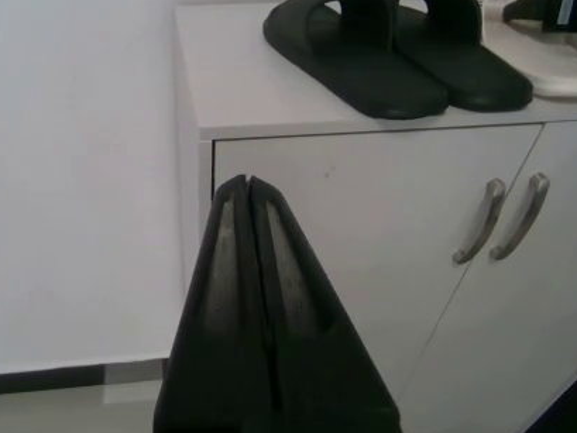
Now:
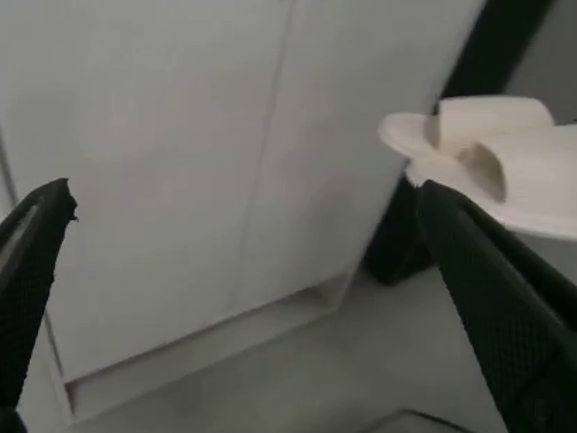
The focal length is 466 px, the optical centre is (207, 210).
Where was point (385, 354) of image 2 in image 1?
out of view
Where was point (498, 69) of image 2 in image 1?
out of view
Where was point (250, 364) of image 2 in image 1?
out of view
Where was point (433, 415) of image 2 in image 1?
out of view
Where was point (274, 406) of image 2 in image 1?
out of view
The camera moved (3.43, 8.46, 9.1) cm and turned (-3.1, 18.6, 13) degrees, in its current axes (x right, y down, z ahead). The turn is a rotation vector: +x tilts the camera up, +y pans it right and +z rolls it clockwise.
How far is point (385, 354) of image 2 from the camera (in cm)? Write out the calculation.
Match in image 1: out of view, so can't triangulate
Depth by eye ≈ 64.8 cm
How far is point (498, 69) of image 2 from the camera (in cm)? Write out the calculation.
Match in image 1: out of view, so can't triangulate
Depth by eye ≈ 44.7 cm
